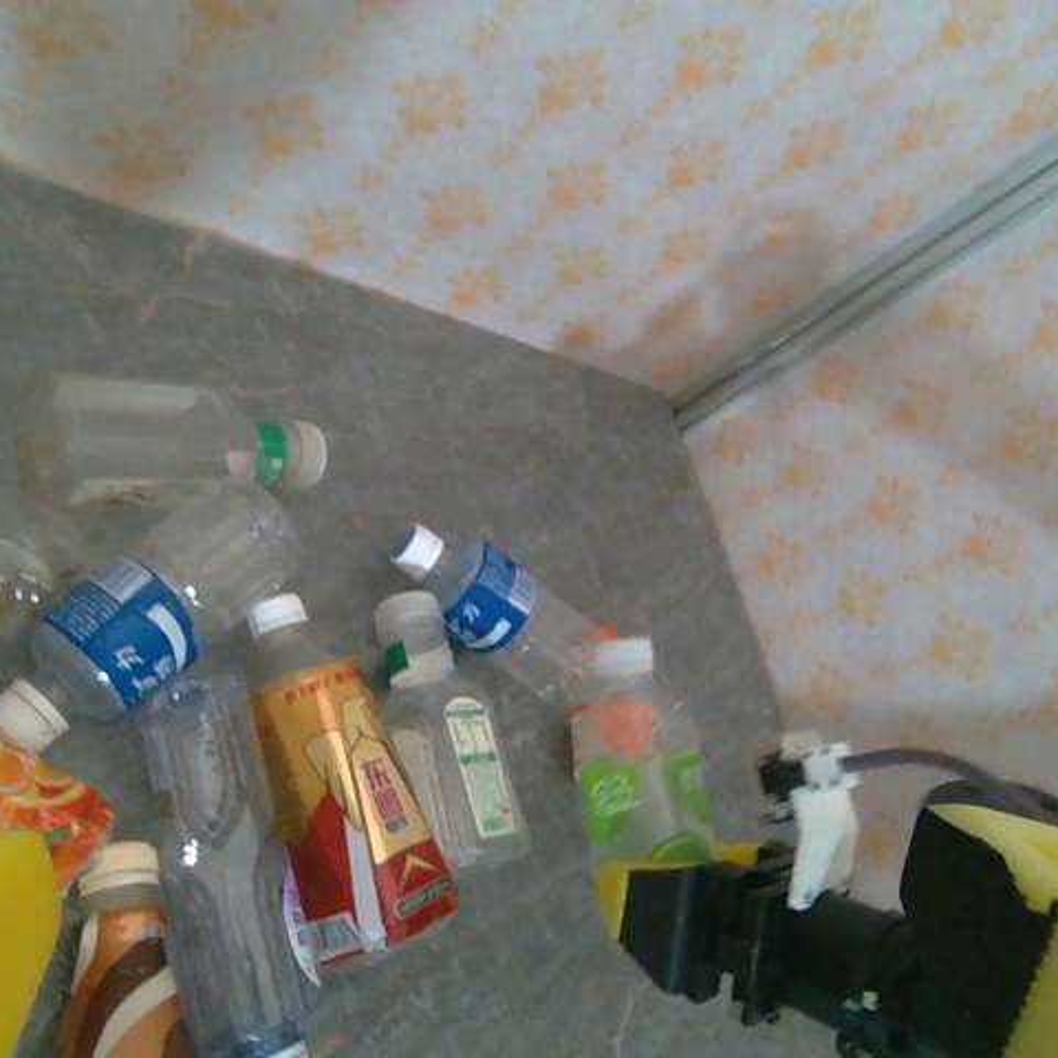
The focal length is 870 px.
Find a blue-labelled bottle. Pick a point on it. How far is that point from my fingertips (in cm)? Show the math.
Where the fingertips would meet: pixel (476, 852), depth ≈ 9.4 cm
Blue-labelled bottle: pixel (131, 627), depth ≈ 38.1 cm
Forward = object depth − fingertip depth = 38.1 − 9.4 = 28.7 cm
Right of the fingertips ≈ -14.8 cm
Down from the fingertips ≈ 0.8 cm
Straight-line distance = √(forward² + right² + down²) = √(28.7² + (-14.8)² + 0.8²) = 32.3 cm
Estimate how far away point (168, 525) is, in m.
0.419
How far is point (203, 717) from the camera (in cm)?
39.5
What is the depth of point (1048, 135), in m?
0.716
